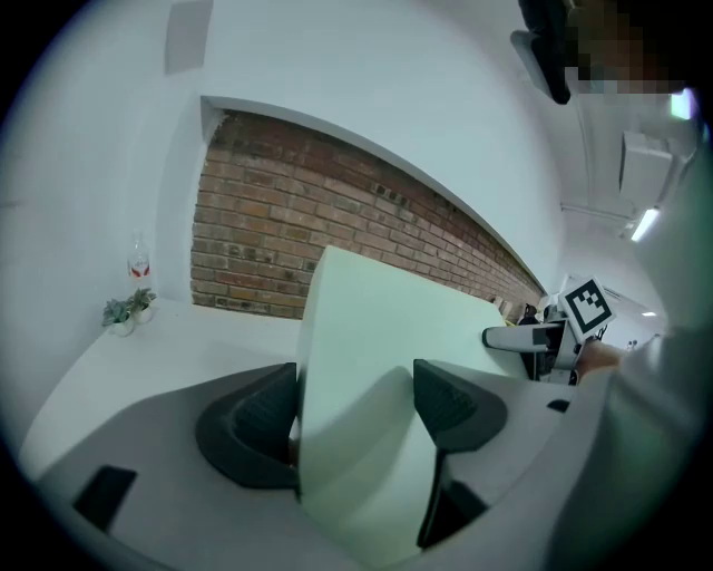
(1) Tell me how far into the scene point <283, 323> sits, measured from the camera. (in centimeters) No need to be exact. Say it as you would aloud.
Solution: Fifty-two centimetres
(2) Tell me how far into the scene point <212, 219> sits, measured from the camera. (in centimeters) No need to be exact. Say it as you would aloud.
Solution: Fifty-one centimetres
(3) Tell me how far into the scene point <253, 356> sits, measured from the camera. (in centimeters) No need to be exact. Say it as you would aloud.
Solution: Thirty-six centimetres
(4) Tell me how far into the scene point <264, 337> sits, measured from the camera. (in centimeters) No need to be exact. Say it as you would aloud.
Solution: Forty-four centimetres
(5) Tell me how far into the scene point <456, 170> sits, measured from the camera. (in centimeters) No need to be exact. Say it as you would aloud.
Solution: Sixty-four centimetres
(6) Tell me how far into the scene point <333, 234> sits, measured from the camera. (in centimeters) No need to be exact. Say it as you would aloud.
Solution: Seventy-one centimetres
